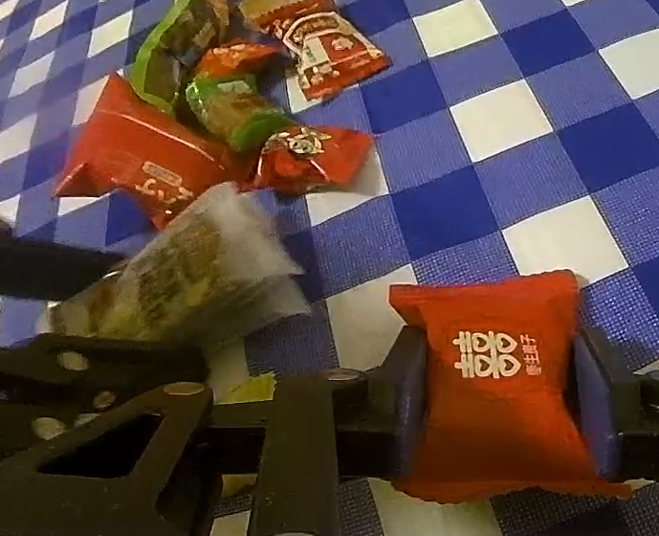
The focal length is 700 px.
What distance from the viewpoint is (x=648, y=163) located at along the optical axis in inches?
7.48

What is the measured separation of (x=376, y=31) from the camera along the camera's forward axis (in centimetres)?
27.1

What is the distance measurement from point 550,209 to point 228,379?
0.106 m

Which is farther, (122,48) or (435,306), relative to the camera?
(122,48)

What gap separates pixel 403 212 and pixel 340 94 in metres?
0.064

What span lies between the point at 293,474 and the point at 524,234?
13.6cm

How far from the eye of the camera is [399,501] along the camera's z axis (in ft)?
0.549

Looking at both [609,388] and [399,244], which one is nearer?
[609,388]

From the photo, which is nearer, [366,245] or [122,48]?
[366,245]

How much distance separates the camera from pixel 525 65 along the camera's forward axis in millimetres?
229

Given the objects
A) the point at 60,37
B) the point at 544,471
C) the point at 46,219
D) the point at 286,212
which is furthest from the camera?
the point at 60,37

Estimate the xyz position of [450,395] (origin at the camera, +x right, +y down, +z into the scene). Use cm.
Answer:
(2.0, 2.2, 12.2)

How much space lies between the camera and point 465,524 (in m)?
0.158

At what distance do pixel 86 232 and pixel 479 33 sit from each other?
0.168m

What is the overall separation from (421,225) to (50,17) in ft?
1.025

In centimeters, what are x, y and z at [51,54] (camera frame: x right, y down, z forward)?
(-16.3, -11.2, 37.2)

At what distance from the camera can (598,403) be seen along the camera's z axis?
9.9 centimetres

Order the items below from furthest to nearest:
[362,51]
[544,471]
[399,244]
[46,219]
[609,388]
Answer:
[46,219] > [362,51] > [399,244] > [544,471] > [609,388]

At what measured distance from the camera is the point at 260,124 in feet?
0.803

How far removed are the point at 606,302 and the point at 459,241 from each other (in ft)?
0.154

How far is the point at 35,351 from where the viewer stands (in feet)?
0.504

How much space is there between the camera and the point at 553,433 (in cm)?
11.6

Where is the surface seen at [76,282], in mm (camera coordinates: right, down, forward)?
(-82, 6, 221)
